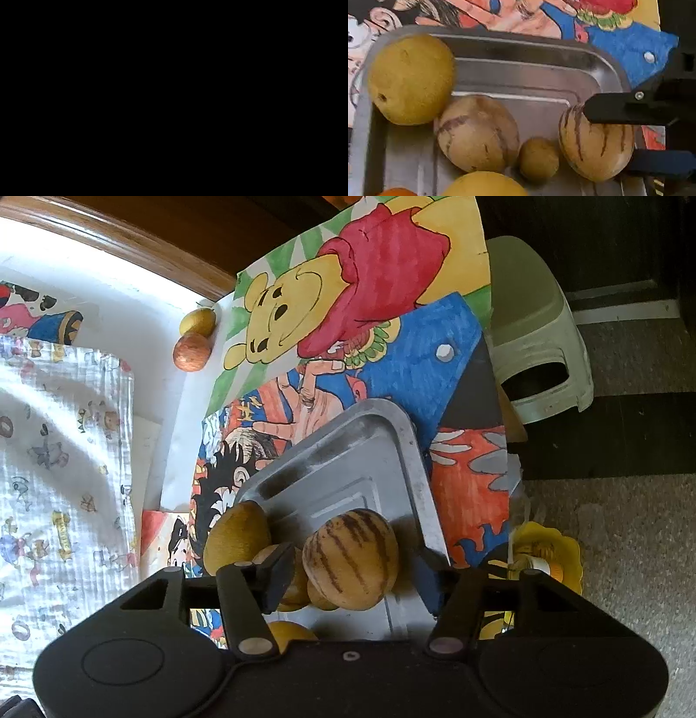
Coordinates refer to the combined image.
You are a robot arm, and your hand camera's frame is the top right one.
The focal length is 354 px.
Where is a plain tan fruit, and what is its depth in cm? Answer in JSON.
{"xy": [476, 132], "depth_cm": 19.8}
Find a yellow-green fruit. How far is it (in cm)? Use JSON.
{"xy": [409, 77], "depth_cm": 19.6}
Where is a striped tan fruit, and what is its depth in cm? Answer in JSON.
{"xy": [596, 142], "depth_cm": 20.4}
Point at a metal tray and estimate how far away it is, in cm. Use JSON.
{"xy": [521, 43], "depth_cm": 26.6}
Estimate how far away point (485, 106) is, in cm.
20.2
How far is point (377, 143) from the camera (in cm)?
21.6
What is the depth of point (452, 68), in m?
0.210
